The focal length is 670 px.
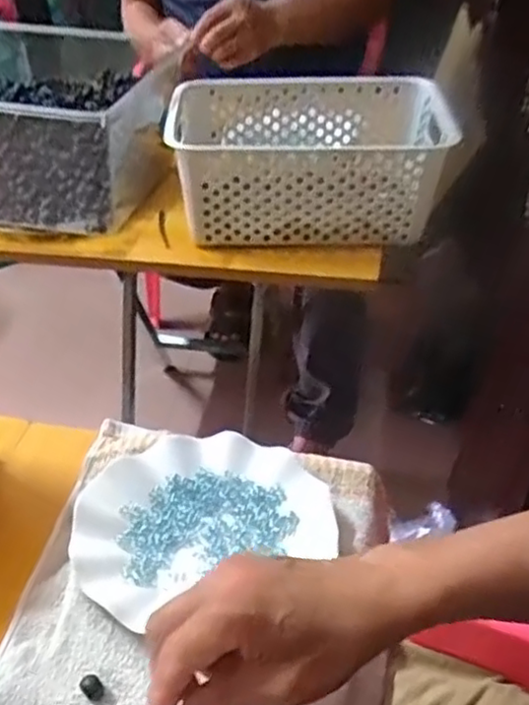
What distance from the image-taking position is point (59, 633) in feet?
1.310

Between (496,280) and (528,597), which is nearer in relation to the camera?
(528,597)

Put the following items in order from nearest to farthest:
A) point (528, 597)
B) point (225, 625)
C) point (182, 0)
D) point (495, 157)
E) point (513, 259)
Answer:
point (225, 625) → point (528, 597) → point (495, 157) → point (513, 259) → point (182, 0)

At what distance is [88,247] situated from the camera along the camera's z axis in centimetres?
84.5

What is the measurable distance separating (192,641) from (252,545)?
17.9 cm

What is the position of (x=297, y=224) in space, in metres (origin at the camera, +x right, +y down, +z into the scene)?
(0.035, -0.126, 0.825)

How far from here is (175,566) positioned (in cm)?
44.5

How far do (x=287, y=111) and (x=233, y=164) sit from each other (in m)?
0.177

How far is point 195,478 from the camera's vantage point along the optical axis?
507mm

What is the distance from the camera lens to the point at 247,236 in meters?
0.834

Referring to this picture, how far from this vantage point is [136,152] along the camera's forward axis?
0.950 metres

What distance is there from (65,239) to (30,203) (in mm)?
78

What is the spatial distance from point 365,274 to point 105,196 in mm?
327

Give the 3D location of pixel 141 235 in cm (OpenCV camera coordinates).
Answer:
(-15.2, -12.4, 87.7)

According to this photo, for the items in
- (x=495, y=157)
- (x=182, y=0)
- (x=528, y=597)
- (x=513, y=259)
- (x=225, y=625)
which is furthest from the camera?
(x=182, y=0)

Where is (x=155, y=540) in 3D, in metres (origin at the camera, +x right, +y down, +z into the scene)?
(-0.080, 0.137, 0.461)

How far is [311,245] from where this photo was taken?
2.785 ft

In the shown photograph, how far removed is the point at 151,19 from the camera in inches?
52.04

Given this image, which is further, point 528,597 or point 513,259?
point 513,259

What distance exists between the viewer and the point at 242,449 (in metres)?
0.524

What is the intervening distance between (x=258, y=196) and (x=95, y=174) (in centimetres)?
22.6

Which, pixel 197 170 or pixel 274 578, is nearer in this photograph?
pixel 274 578

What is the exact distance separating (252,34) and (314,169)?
0.459 meters
